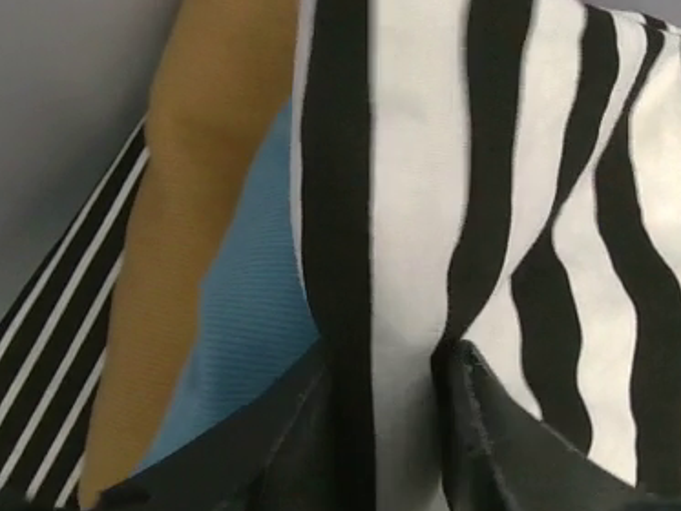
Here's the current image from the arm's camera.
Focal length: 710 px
Q: Give me the range from the camera to the surface at (225, 508). Measure in centimetres. Just the number.
A: 6.8
Q: Tell me: the surface at (495, 207) or the surface at (75, 473), which is nearer the camera?
A: surface at (495, 207)
Q: How far do you reckon the surface at (17, 380) is from the surface at (495, 207), in centimetres? Just the number.
A: 16.9
Q: Distance of the surface at (530, 170) from the lens, in centimetres? Just the number.
A: 14.8
Q: Where along the depth axis is the surface at (667, 274), counting from the camera, in centimetres? Just the number.
A: 21.4
Q: What's the camera's distance to the surface at (159, 375), in centimetres? Just the number.
A: 21.1
